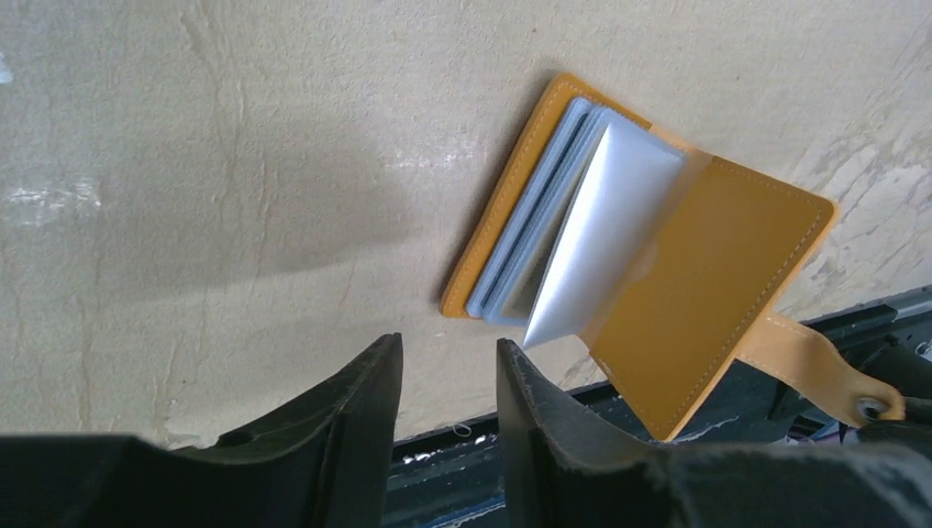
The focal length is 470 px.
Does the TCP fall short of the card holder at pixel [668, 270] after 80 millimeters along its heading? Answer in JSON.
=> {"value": false}
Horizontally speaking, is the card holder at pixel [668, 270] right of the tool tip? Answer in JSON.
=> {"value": true}
